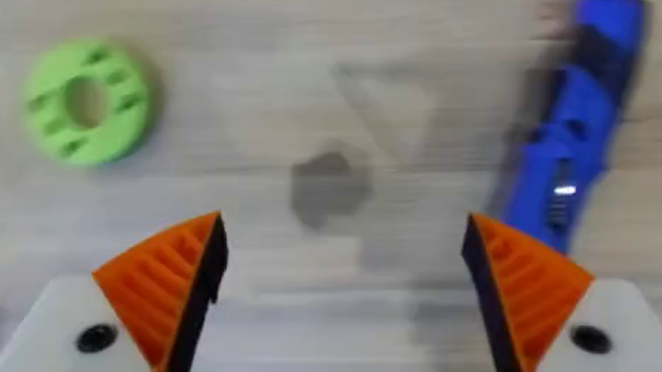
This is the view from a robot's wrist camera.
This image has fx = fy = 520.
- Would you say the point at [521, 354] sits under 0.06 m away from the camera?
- no
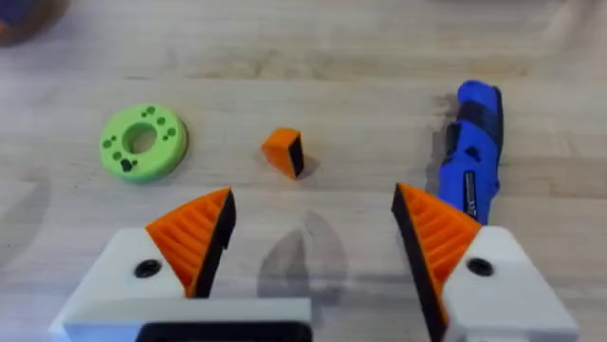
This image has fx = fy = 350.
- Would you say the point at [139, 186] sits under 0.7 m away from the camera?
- yes
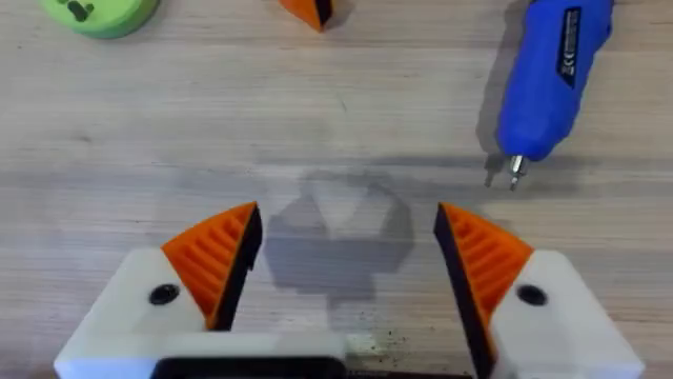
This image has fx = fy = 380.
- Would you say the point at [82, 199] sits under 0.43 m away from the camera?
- yes
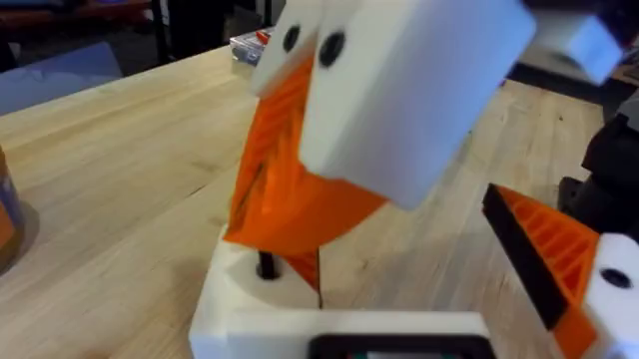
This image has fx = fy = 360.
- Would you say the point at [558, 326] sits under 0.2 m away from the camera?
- yes
